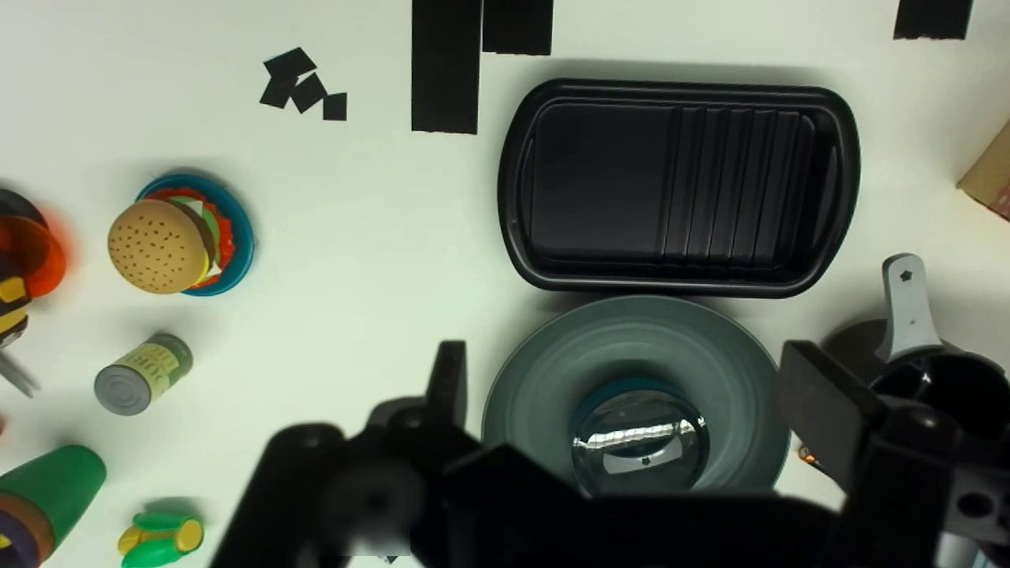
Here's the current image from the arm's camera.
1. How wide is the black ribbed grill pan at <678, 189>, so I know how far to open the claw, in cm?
15.4
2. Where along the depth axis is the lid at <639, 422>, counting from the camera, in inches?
18.3
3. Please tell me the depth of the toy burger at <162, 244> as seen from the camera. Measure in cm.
40.7
